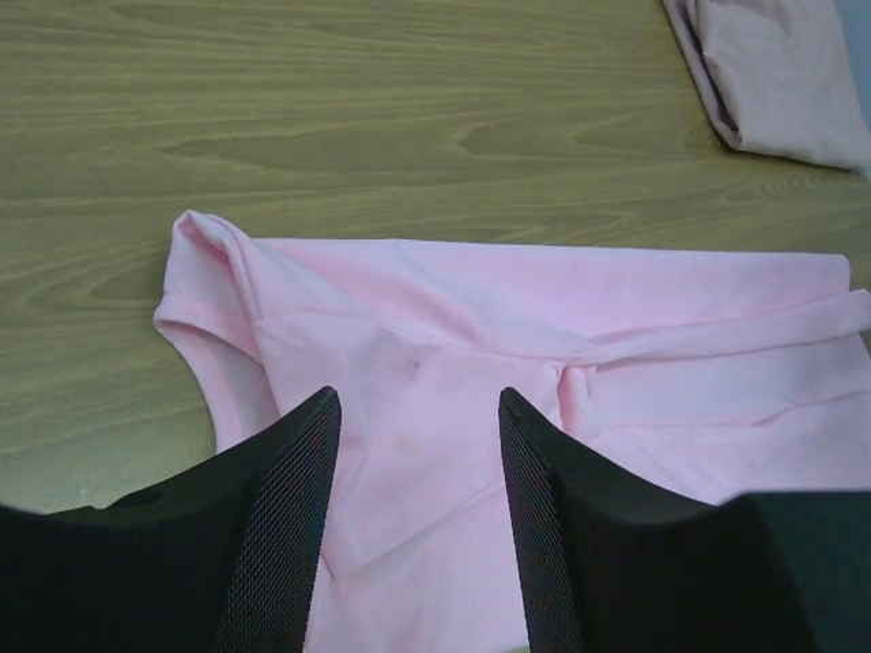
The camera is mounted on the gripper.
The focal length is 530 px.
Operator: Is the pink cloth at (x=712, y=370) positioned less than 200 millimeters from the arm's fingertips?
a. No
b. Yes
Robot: a. No
